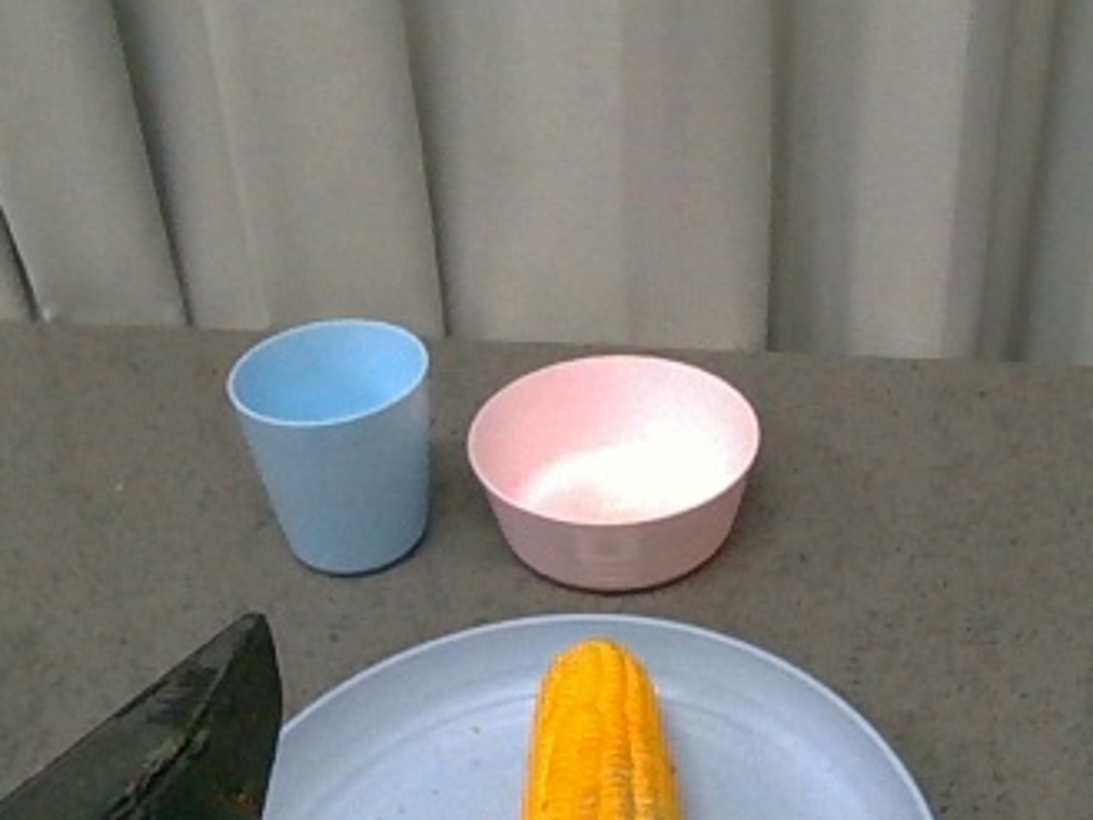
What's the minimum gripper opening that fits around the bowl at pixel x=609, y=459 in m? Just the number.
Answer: 0.114
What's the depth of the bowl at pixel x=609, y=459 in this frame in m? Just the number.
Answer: 0.606
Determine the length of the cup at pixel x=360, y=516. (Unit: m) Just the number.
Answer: 0.105
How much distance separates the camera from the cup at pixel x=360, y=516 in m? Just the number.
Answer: 0.529
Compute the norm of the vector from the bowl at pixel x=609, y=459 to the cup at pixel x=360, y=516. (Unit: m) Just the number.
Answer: 0.123
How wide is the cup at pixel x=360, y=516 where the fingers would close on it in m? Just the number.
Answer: 0.067
